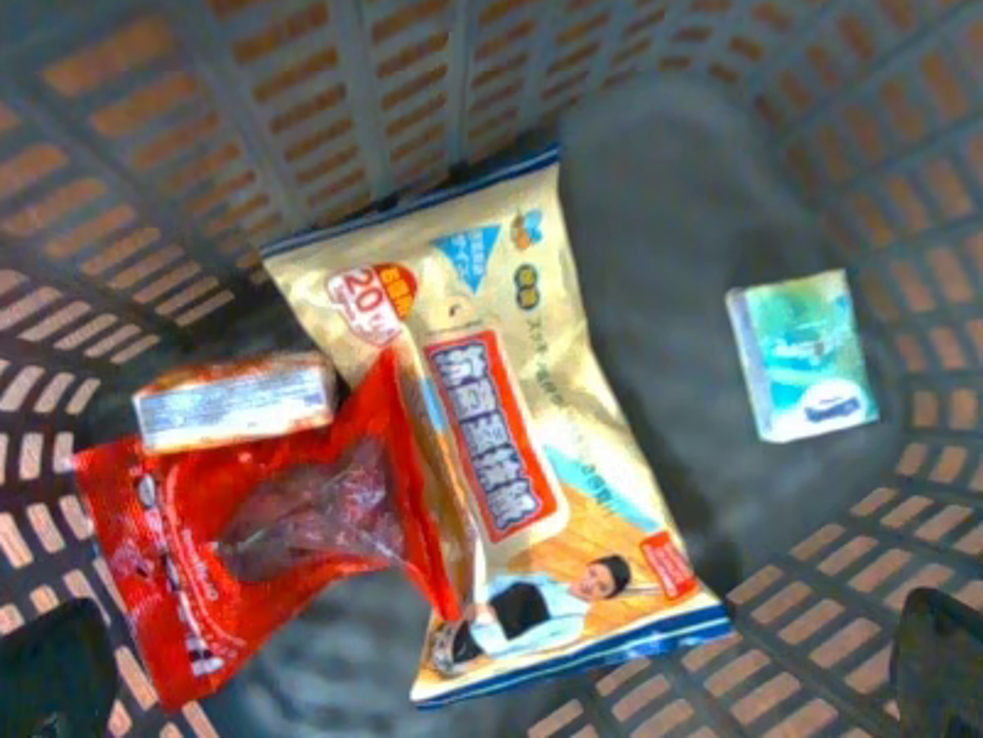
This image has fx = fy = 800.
### Which way is the green packet at [793, 319] from the gripper, left or right?
right

### How much reach is still needed along the approach axis to get level with the green packet at [793, 319]? [cm]
27.1

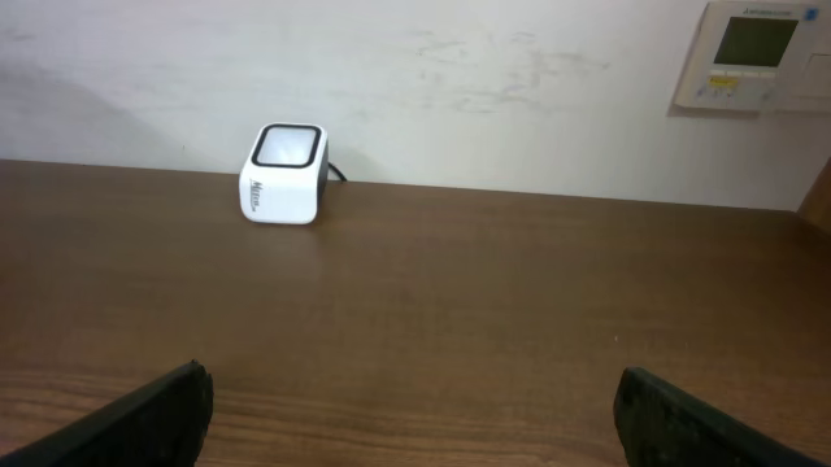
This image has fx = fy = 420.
### Which way is the white scanner at [283, 173] from the gripper, left or right?
left

### How much reach is still needed along the approach axis to get level with the white scanner at [283, 173]? [cm]
39.2

